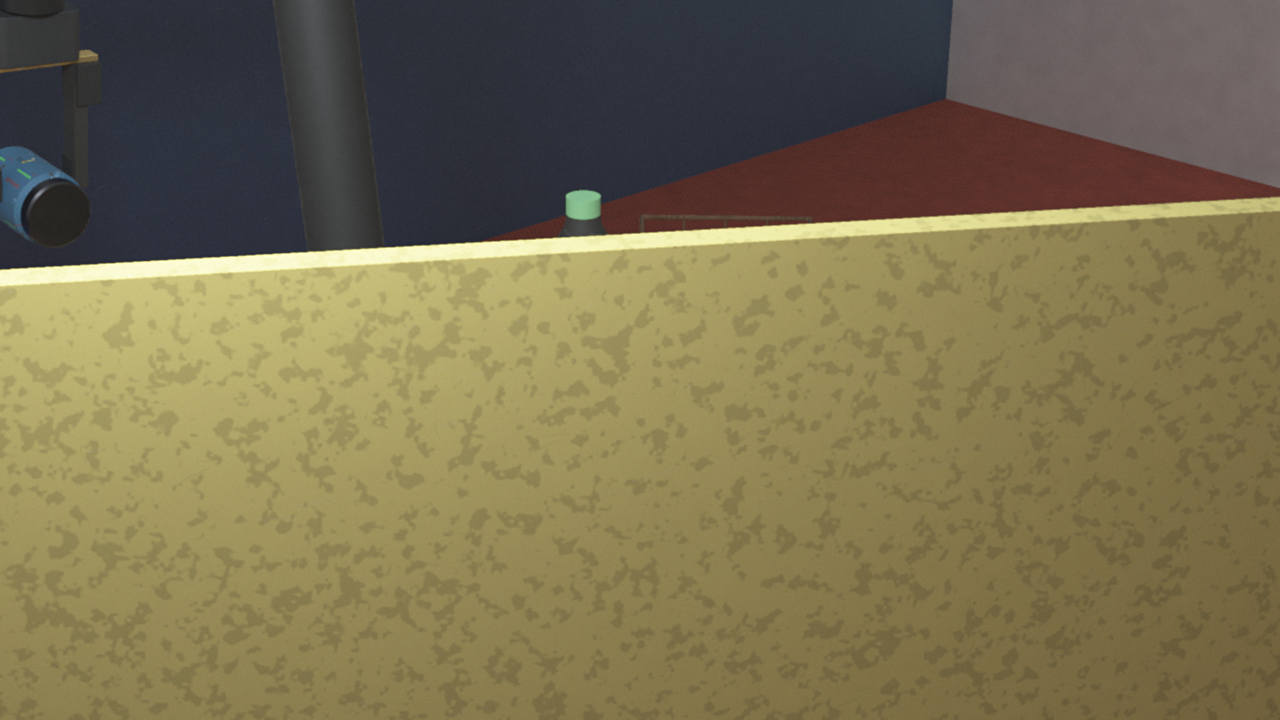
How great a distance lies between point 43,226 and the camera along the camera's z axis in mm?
1837

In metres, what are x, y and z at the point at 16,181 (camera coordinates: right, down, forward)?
(-0.572, -0.164, 1.841)

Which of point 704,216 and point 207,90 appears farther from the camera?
point 207,90

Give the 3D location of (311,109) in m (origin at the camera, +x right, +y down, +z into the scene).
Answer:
(-0.244, -0.186, 1.491)

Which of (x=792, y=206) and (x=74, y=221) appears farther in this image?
(x=792, y=206)

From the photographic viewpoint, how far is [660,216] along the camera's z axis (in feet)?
7.768

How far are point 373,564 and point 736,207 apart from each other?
407.5 cm

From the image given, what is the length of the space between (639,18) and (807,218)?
8.822ft

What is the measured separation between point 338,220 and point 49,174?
457 mm

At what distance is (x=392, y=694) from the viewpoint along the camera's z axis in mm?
1057

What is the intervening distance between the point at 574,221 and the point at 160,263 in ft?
2.615

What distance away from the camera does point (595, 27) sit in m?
4.866

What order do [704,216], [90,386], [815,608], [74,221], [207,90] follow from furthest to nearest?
[207,90], [704,216], [74,221], [815,608], [90,386]

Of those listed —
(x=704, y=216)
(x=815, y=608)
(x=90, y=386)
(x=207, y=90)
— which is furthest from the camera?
(x=207, y=90)

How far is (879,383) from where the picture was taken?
1.036 metres

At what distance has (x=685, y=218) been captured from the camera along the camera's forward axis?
2368mm

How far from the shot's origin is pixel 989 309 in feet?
3.383

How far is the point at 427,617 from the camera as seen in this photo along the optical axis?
1.042m

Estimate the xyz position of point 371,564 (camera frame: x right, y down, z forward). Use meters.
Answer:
(-0.137, 0.104, 1.023)

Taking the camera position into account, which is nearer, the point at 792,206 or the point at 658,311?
the point at 658,311

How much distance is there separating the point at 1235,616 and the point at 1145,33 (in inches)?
176.85

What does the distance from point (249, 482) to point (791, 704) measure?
326mm

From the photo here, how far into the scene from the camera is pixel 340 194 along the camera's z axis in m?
1.512
